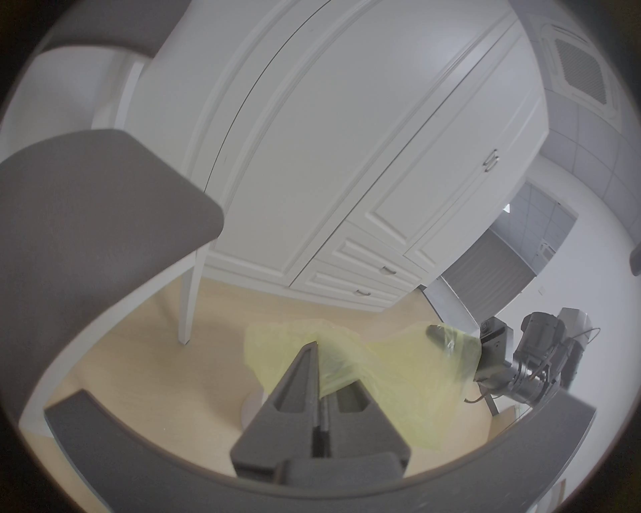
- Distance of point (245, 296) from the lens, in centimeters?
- 64.6 centimeters
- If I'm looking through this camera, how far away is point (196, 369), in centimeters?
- 35.7 centimeters
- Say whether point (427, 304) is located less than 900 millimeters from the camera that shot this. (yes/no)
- no
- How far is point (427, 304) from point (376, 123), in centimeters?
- 243.3 centimeters
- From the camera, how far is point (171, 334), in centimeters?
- 37.4 centimeters
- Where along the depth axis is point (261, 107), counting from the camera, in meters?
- 0.285 meters
